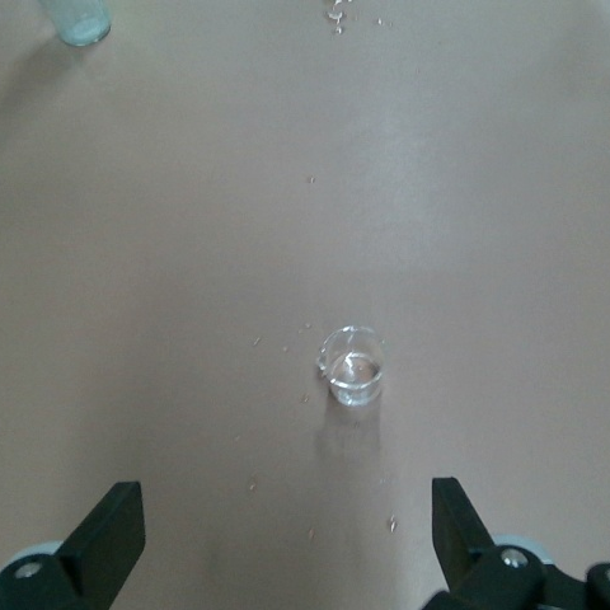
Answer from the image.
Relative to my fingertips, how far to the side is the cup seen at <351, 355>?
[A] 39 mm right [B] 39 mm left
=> A
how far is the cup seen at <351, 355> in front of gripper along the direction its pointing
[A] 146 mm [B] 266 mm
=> B
